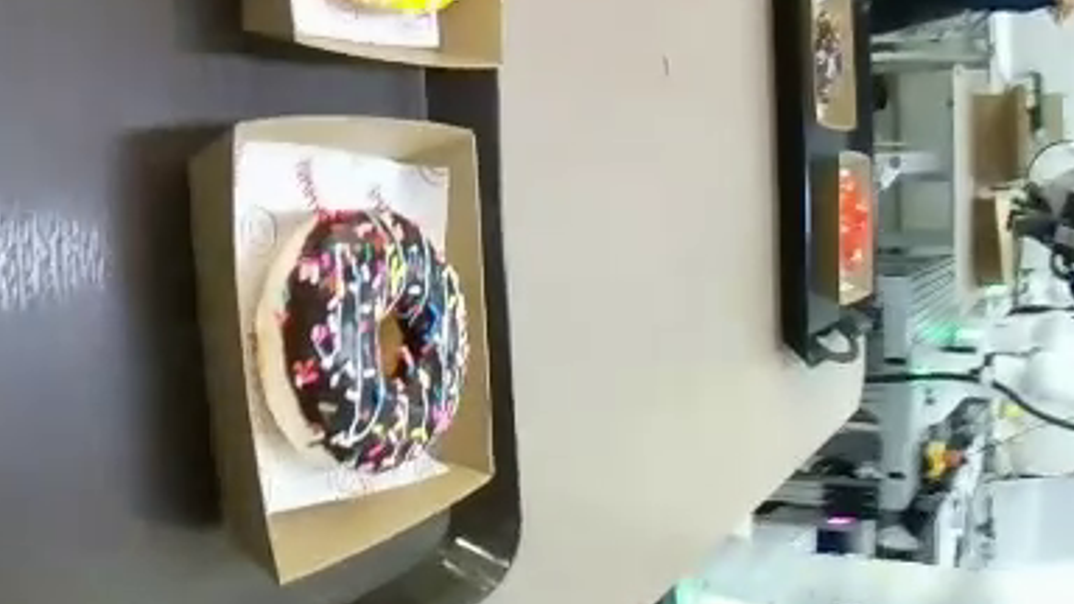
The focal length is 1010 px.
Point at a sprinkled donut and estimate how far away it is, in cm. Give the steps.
Location: (359, 269)
Endpoints: (362, 213), (362, 471)
Apparent span = 471 − 213 = 258 px
Actual span ≈ 8.8 cm
Distance = focal length × actual span ÷ apparent span = 1010 × 8.8 ÷ 258 = 34.4 cm
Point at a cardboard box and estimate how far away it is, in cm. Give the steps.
Location: (297, 546)
Endpoints: (330, 118), (359, 551)
Apparent span = √((359 − 330)² + (551 − 118)²) = 434 px
Actual span ≈ 14.9 cm
Distance = focal length × actual span ÷ apparent span = 1010 × 14.9 ÷ 434 = 34.7 cm
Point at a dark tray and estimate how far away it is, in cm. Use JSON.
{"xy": [818, 325], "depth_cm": 98.6}
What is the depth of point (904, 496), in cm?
266.4
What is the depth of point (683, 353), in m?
0.711
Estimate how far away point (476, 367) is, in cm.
41.3
